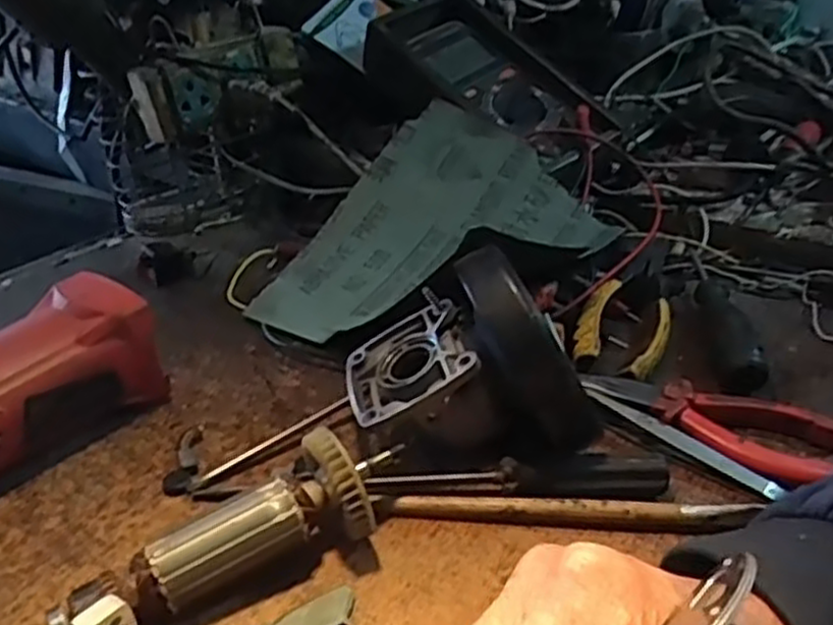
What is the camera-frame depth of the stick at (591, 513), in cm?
35.1
